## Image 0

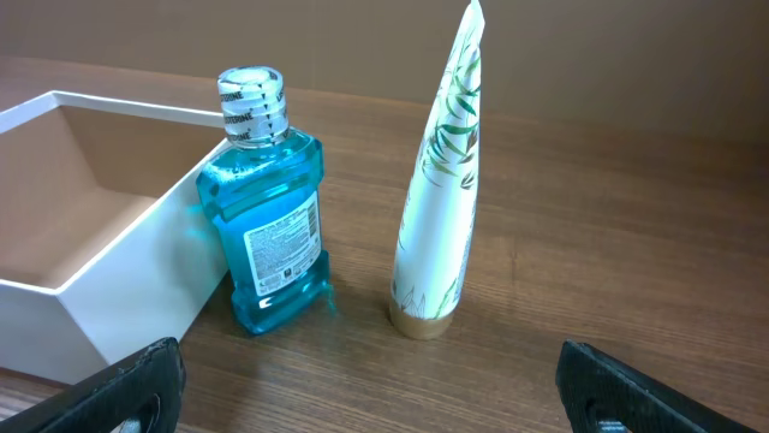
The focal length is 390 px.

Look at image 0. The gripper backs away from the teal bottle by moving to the right.
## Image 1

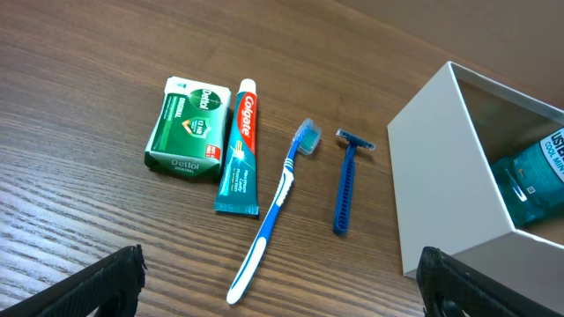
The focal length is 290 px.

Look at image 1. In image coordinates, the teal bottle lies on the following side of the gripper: right.
